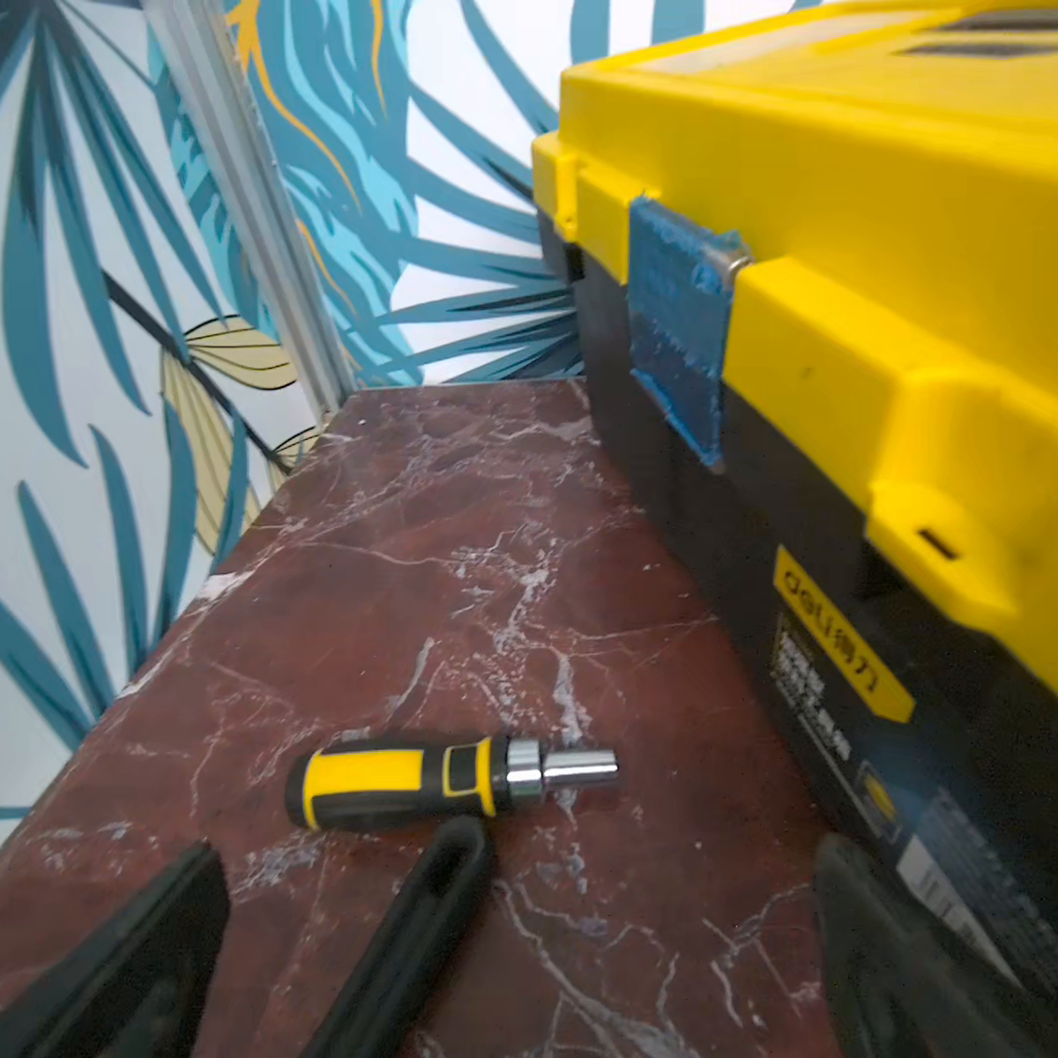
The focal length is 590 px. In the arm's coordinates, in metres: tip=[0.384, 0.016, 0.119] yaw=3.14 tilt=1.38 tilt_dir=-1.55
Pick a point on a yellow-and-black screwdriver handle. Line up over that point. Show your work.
Yellow-and-black screwdriver handle: pixel (430, 782)
Spot straight below the gripper: below the image
Offset right in the image ≈ -0.039 m
Offset up in the image ≈ 0.065 m
Image right, in the arm's axes = (cos(yaw), sin(yaw)) = (cos(3.14), sin(3.14)) = (-1.000, 0.002)
Image up, in the arm's axes = (-sin(yaw), cos(yaw)) = (-0.002, -1.000)
Move = offset right · image right + offset up · image up = -0.039 · (-1.000, 0.002) + 0.065 · (-0.002, -1.000) = (0.039, -0.065) m
New position = tip + move = (0.384, 0.016) + (0.039, -0.065) = (0.423, -0.049) m
Distance to move = √(0.039² + (-0.065)²) = 0.076 m
Lined up before moving (within 0.02 m)? 0.076 ≥ 0.02, so no
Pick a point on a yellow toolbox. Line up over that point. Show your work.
Yellow toolbox: pixel (998, 365)
Spot straight below the gripper: below the image
Offset right in the image ≈ 0.079 m
Offset up in the image ≈ 0.038 m
Image right, in the arm's axes = (cos(yaw), sin(yaw)) = (cos(3.14), sin(3.14)) = (-1.000, 0.002)
Image up, in the arm's axes = (-sin(yaw), cos(yaw)) = (-0.002, -1.000)
Move = offset right · image right + offset up · image up = 0.079 · (-1.000, 0.002) + 0.038 · (-0.002, -1.000) = (-0.079, -0.038) m
New position = tip + move = (0.384, 0.016) + (-0.079, -0.038) = (0.305, -0.022) m
Distance to move = √((-0.079)² + (-0.038)²) = 0.088 m
Lined up before moving (within 0.02 m)? 0.088 ≥ 0.02, so no
